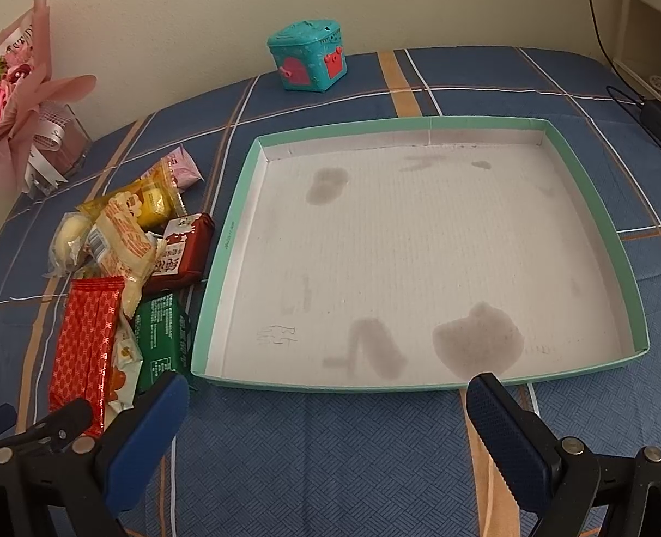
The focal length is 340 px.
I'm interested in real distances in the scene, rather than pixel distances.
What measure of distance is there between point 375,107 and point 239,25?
1.001ft

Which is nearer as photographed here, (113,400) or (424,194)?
(113,400)

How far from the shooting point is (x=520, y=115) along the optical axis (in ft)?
0.980

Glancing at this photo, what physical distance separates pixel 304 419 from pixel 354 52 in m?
0.529

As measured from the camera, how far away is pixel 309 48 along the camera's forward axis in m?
0.337

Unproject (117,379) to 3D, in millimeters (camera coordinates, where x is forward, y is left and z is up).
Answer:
(183, 143, -74)

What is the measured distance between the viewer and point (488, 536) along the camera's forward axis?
0.126 m

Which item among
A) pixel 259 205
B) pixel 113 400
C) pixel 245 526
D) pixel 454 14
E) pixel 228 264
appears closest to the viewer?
pixel 245 526

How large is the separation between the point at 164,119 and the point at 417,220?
0.451 m

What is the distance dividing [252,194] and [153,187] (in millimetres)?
98

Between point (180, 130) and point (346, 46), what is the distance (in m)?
0.294

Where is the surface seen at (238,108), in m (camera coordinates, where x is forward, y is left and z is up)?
(0.407, 0.123, 0.218)

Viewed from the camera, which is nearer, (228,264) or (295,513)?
(295,513)

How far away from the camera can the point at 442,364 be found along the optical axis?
0.621ft

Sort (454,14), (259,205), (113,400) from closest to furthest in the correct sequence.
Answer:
(113,400) → (259,205) → (454,14)

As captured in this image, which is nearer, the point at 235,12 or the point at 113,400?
the point at 113,400

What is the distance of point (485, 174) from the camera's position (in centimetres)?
26.2

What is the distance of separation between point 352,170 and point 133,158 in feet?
1.121

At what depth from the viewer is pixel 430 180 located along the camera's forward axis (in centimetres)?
27.0

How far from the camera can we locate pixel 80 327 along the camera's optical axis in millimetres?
195

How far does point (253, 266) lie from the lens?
25.7cm

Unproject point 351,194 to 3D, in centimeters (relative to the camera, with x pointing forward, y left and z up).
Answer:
(27.7, -1.7, 6.2)

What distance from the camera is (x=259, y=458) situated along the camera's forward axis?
0.583ft
